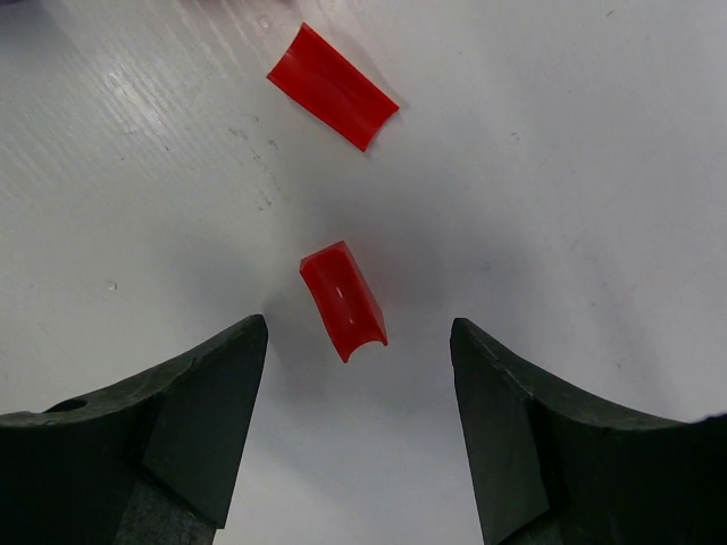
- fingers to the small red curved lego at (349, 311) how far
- 0.7 centimetres.
